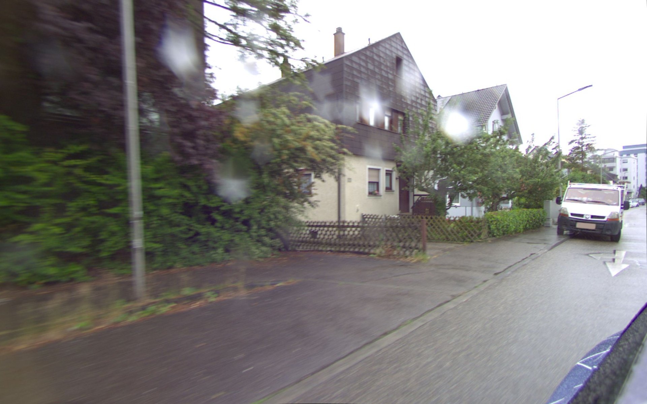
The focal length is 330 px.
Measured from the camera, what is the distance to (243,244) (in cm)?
749

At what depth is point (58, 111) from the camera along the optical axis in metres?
5.95

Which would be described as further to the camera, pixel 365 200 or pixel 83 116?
pixel 365 200

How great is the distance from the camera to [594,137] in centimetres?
5202

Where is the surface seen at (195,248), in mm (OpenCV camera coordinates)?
(-2419, 957, 6543)

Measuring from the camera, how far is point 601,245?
1095 cm

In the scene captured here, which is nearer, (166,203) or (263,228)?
(166,203)

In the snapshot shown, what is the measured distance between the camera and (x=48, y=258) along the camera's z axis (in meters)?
5.52

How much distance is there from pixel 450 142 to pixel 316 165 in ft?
24.2

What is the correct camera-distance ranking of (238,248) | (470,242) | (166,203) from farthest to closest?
(470,242)
(238,248)
(166,203)

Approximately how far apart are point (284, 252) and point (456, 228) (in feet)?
20.1

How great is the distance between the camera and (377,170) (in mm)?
15413

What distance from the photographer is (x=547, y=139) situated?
17.5 m

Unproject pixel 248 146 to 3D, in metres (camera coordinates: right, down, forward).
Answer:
(-1.54, -1.09, 7.28)

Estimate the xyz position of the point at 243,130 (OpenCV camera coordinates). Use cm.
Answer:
(-163, -140, 718)

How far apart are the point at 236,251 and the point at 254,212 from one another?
93 cm

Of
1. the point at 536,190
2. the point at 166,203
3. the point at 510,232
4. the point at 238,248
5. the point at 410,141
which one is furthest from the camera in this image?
the point at 536,190

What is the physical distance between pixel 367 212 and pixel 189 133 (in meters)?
10.1

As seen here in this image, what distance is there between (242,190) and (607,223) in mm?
13582

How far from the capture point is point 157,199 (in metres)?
5.90

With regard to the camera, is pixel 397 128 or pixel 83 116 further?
pixel 397 128

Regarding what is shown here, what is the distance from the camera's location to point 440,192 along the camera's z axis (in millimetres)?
13712

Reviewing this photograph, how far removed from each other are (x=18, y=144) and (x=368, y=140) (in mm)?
11592
